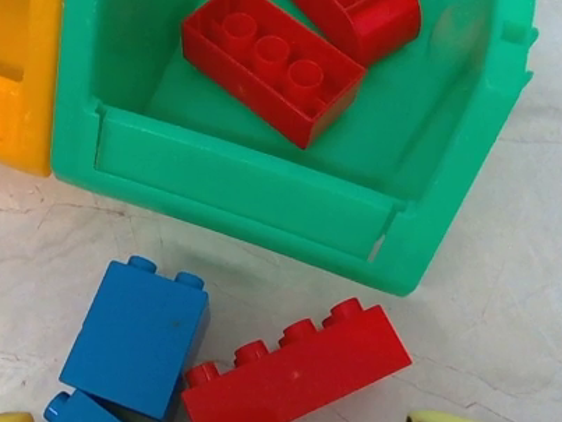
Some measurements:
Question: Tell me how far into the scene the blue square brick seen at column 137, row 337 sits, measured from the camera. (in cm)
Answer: 15.2 centimeters

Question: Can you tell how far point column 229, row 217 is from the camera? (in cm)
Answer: 16.7 centimeters

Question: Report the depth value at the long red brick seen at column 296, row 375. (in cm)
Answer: 15.2 centimeters

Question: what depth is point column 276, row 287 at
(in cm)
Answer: 19.5 centimeters

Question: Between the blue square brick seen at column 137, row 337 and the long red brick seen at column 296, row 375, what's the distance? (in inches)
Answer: 1.8 inches

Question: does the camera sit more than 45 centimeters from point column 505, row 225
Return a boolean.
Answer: false

